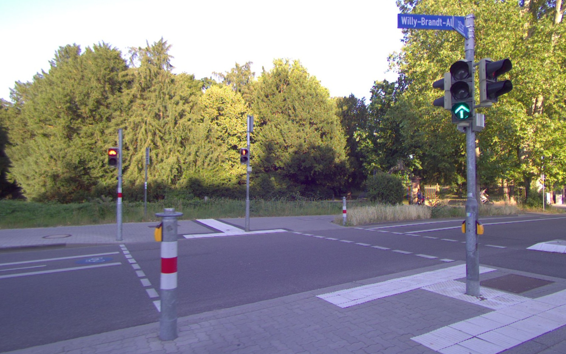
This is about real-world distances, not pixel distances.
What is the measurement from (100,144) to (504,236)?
3216 centimetres

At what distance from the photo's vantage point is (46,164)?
26.8 meters

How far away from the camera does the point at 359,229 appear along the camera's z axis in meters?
12.3

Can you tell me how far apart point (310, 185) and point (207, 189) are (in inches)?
521

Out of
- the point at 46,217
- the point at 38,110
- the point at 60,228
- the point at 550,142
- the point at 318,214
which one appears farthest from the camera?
the point at 38,110

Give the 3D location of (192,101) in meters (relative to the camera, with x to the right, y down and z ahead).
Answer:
(-9.80, -7.84, 35.55)

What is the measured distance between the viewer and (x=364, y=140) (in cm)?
4709

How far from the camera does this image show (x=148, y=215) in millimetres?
15514

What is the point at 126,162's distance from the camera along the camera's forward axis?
32.5m

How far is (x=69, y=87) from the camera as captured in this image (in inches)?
1135

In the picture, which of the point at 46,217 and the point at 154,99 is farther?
the point at 154,99

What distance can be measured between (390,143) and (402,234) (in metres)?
34.8

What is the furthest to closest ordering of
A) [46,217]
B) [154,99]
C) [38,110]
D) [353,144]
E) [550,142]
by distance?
1. [353,144]
2. [154,99]
3. [38,110]
4. [550,142]
5. [46,217]

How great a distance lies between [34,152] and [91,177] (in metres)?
5.08

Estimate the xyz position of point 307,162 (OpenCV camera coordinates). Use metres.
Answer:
(2.47, -1.44, 33.92)

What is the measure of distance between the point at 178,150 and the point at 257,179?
827 centimetres

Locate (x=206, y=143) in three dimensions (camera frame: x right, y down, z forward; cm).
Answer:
(-708, -302, 3053)

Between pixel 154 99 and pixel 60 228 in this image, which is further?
pixel 154 99

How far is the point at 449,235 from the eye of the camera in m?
10.5

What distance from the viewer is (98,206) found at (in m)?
14.7

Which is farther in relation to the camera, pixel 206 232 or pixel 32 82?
pixel 32 82

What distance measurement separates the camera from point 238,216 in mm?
16639

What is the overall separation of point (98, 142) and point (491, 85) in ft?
112
